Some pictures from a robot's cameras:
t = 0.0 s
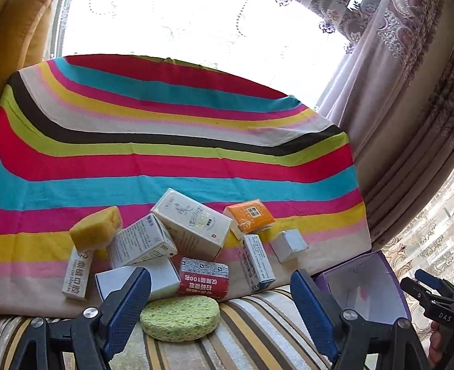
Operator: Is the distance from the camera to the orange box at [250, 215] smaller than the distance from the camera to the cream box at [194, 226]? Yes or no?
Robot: no
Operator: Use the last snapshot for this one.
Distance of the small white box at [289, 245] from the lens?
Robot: about 29.7 centimetres
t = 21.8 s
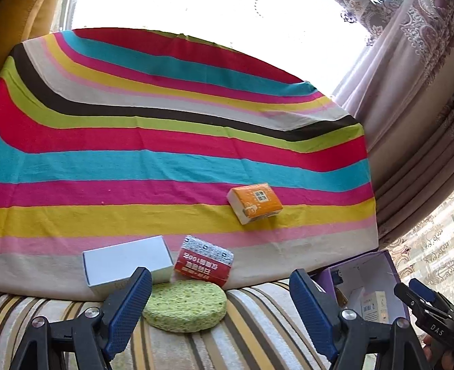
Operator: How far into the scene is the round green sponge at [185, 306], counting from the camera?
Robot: about 14.9 centimetres
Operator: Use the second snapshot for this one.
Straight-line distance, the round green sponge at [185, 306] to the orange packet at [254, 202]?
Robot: about 18.0 centimetres
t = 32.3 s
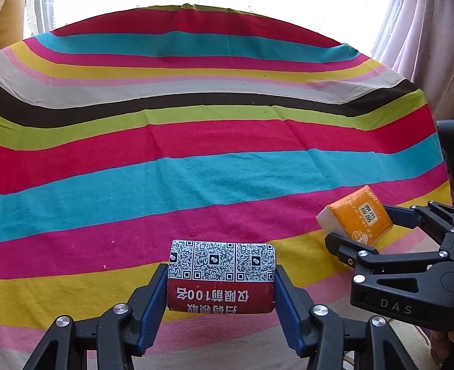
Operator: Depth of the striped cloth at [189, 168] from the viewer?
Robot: about 20.6 centimetres
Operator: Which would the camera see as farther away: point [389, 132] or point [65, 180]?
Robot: point [389, 132]
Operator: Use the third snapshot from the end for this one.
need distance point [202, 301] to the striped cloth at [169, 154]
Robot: about 30.1 centimetres
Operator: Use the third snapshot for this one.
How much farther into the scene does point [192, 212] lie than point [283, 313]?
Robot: about 9.3 centimetres
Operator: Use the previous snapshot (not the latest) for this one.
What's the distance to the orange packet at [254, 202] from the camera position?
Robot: about 29.6 centimetres
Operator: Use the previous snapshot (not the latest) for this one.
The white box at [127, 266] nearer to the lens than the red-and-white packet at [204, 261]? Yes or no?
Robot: yes
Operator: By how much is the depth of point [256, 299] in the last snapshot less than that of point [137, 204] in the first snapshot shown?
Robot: 19.9 centimetres
